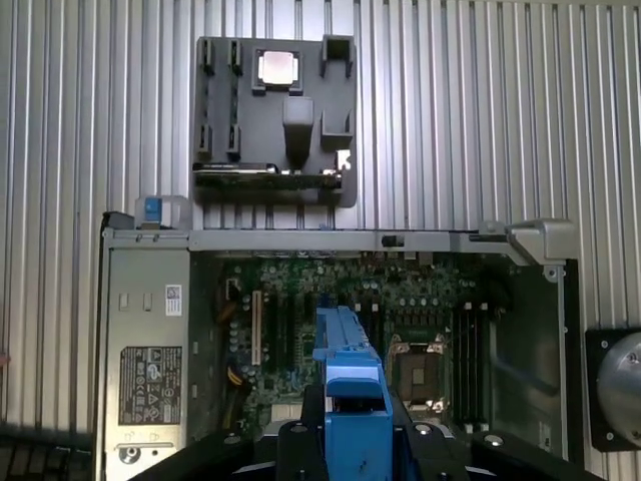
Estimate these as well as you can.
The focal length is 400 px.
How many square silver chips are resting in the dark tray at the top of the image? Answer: There is one square silver chip in the dark tray.
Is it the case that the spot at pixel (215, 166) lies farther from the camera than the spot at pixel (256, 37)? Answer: no
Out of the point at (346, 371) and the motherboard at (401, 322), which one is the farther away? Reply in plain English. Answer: Farther: the motherboard
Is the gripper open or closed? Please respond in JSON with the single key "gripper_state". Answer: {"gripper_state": "closed"}
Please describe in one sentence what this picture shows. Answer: A blue-tipped gripper is positioned above an open computer chassis with an exposed circuit board, beside a dark parts tray on a ridged metallic surface.
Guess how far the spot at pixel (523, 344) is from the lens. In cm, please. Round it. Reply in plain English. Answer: It's about 42 cm away.
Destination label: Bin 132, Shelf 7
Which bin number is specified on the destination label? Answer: The label specifies bin 132.
